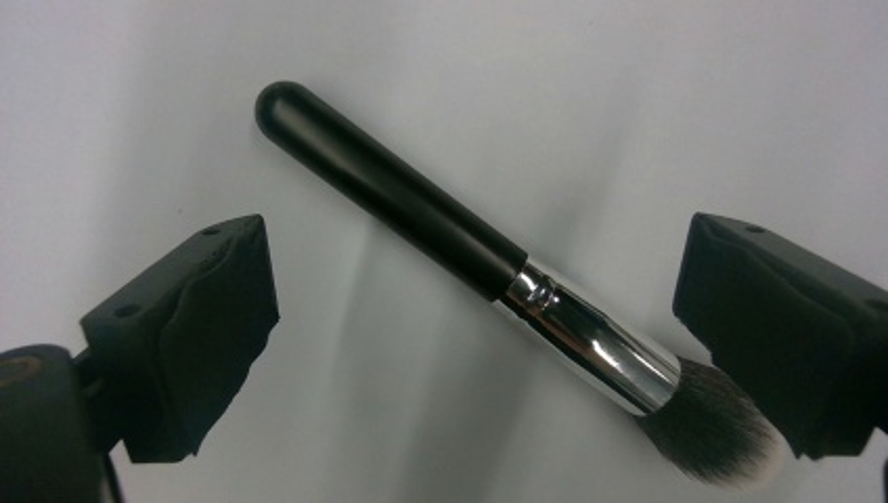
Compared to the black handle located at (x=338, y=151), is the chrome ferrule located at (x=625, y=363) more to the left or to the right in this photo?
1. right 2. left
1. right

Which way, up or down in the image, would the chrome ferrule located at (x=625, y=363) have to slide to end up at the black handle located at (x=338, y=151)?
1. up 2. down
1. up

Where is the bristle tuft located at (x=711, y=432) relative to the black handle located at (x=338, y=151) in the image, left or right?
1. right 2. left
1. right

